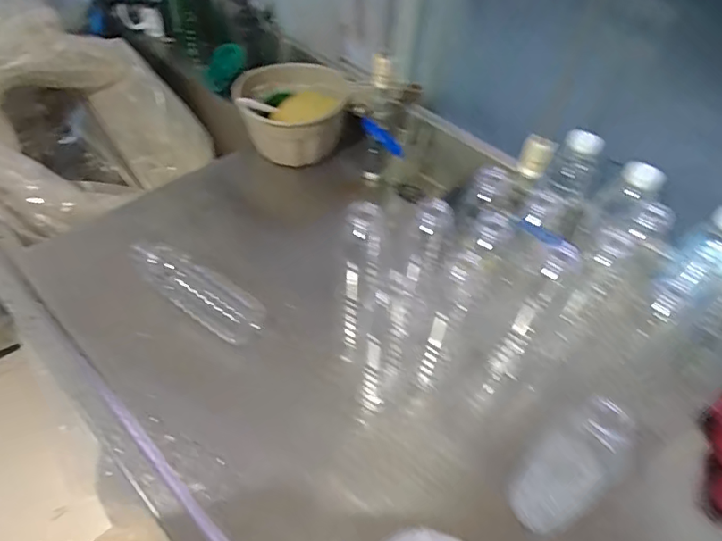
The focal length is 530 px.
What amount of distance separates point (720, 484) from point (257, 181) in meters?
0.76

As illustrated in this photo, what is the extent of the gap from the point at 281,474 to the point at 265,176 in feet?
1.69

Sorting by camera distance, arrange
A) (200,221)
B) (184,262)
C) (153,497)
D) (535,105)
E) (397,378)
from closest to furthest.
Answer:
(153,497) < (397,378) < (184,262) < (200,221) < (535,105)

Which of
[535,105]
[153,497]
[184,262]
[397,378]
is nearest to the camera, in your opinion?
[153,497]

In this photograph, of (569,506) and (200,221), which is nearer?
(569,506)

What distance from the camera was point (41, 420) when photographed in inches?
62.83

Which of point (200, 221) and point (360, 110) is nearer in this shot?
point (360, 110)

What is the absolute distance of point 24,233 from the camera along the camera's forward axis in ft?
2.69

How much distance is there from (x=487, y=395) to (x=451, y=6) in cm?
63.1

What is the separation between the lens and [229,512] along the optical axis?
0.54 m

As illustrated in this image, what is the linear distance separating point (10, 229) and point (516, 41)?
88.1 centimetres

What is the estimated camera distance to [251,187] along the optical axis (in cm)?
90.0

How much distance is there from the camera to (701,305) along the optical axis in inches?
21.62

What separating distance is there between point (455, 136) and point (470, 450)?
1.576ft

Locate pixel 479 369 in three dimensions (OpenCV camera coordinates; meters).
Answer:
(0.140, 0.117, 0.625)

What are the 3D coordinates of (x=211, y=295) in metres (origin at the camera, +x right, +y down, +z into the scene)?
(-0.187, 0.032, 0.659)

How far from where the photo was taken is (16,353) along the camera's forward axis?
1.50 metres

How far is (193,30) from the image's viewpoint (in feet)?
3.73

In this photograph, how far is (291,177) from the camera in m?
0.90

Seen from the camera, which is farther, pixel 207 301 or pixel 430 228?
pixel 207 301

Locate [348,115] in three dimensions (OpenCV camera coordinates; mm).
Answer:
(-20, -251, 854)

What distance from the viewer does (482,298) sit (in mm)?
625

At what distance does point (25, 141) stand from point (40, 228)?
50.0 centimetres
